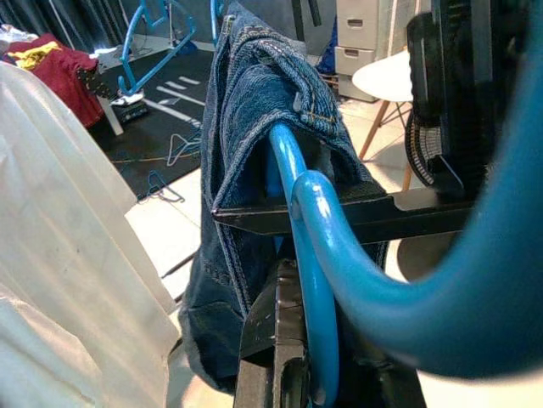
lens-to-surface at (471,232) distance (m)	0.048
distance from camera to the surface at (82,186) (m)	0.567
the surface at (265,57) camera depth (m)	0.112
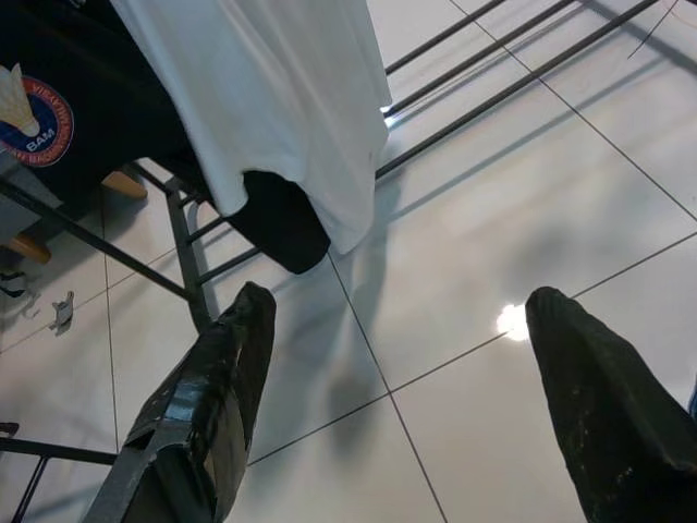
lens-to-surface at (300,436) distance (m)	0.741
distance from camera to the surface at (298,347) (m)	0.822
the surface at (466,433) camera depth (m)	0.654
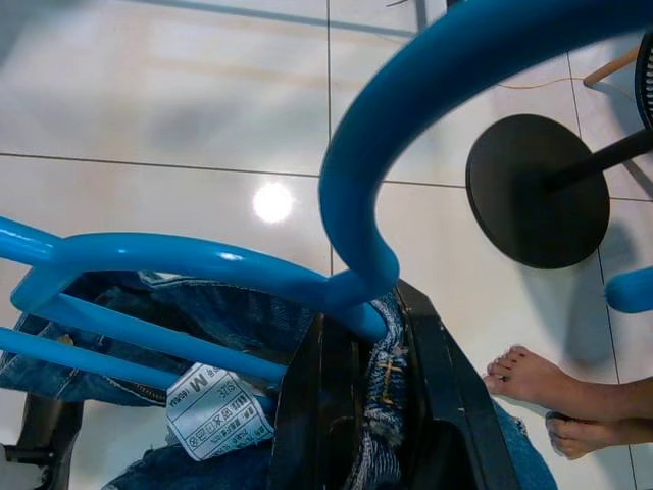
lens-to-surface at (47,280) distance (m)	0.082
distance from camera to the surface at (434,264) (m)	0.718
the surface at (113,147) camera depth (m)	0.645
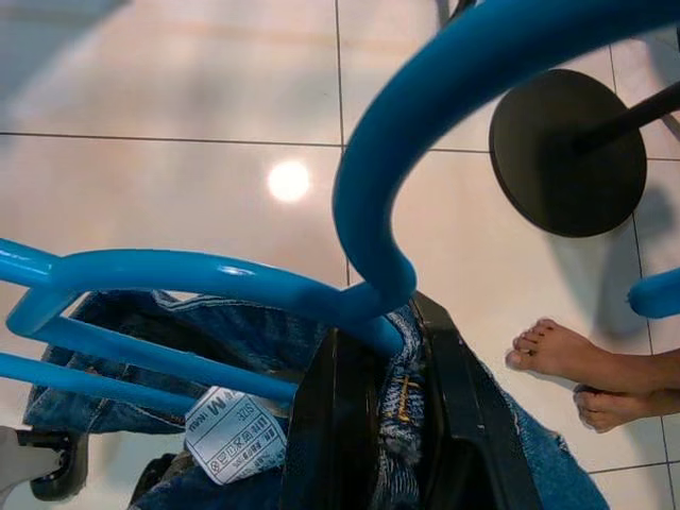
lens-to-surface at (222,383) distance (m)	0.137
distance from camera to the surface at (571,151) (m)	0.772
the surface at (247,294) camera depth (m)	0.068
